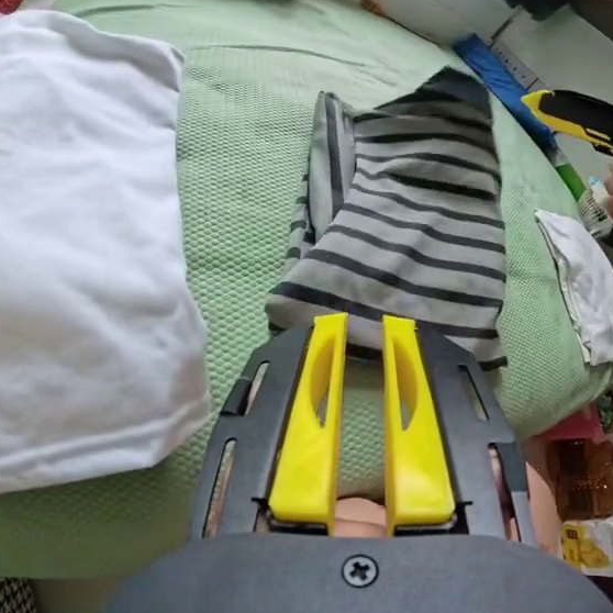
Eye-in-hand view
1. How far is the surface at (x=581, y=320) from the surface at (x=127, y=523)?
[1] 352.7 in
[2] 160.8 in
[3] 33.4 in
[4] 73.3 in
[3] 33.4 in
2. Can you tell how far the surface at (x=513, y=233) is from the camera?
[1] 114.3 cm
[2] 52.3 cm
[2] 52.3 cm
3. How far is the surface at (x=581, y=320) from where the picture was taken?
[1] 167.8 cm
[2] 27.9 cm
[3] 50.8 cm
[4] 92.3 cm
[3] 50.8 cm
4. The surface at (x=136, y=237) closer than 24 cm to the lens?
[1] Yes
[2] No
[1] Yes
